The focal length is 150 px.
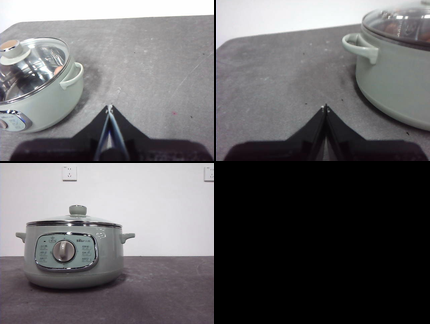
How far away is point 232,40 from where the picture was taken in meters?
0.690

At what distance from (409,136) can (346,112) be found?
0.102 m

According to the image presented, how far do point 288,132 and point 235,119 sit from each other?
111 millimetres

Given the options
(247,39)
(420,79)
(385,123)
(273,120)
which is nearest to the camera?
(420,79)

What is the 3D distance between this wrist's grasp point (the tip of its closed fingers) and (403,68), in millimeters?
123

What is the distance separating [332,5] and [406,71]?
617 millimetres

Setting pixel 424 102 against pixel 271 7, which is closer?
pixel 424 102

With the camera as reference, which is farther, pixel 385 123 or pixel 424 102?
pixel 385 123

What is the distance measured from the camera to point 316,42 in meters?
0.576

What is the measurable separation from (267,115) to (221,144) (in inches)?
3.20

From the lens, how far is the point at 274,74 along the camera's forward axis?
0.405 metres

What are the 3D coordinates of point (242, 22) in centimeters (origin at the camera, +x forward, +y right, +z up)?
(68.6, -37.6, 26.2)

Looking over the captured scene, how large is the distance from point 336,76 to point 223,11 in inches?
24.24

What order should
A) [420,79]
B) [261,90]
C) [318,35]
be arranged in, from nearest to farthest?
1. [420,79]
2. [261,90]
3. [318,35]

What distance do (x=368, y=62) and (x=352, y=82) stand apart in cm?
11.9

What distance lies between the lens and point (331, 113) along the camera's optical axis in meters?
0.113

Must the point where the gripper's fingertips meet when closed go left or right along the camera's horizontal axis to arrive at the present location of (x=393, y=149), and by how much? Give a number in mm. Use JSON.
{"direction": "right", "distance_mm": 22}

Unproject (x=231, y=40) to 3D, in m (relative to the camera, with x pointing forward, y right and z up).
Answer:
(0.686, -0.424, 0.181)

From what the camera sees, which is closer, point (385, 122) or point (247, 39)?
point (385, 122)

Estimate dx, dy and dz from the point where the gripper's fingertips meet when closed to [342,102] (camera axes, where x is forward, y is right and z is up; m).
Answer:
(0.177, 0.033, -0.013)

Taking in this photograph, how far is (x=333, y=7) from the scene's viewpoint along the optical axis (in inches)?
27.77

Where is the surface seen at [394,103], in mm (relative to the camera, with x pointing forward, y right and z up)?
(221, 100, -32)

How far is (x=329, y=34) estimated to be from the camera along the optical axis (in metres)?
0.643

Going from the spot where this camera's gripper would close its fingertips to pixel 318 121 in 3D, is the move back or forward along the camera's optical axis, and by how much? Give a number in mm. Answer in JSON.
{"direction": "back", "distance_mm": 23}

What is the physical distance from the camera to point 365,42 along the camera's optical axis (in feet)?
0.753

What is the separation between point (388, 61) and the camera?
201 mm

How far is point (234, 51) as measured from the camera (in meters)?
0.568
